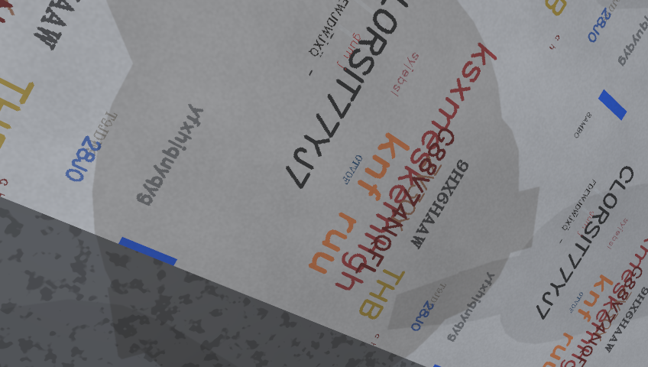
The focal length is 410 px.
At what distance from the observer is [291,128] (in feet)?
0.279

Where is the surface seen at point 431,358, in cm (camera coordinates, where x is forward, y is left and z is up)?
(11.1, -2.9, -4.7)

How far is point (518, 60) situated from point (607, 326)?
0.092 metres

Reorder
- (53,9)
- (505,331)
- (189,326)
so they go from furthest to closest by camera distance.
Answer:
1. (505,331)
2. (189,326)
3. (53,9)

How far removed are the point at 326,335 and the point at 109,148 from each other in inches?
2.50

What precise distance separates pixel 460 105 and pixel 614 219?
0.065 meters

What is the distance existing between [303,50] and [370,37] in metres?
0.015

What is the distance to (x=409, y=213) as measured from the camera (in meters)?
0.098

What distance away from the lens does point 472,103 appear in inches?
3.81

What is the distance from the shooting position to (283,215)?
0.292ft

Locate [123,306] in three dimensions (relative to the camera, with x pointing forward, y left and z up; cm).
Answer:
(8.3, 4.1, -2.5)

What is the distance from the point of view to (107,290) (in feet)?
0.268

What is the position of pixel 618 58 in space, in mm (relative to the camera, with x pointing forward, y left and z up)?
(107, -77, 32)

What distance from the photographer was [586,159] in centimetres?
11.2

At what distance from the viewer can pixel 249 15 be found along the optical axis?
0.078 metres

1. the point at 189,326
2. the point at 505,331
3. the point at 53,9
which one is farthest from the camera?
the point at 505,331

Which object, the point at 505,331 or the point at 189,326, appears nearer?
the point at 189,326

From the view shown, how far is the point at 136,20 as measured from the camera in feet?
0.237

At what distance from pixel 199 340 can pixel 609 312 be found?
12.3 centimetres

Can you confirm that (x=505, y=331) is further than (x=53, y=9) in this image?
Yes

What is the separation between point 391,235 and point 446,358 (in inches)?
1.65

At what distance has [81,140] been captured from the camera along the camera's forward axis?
7.4 cm
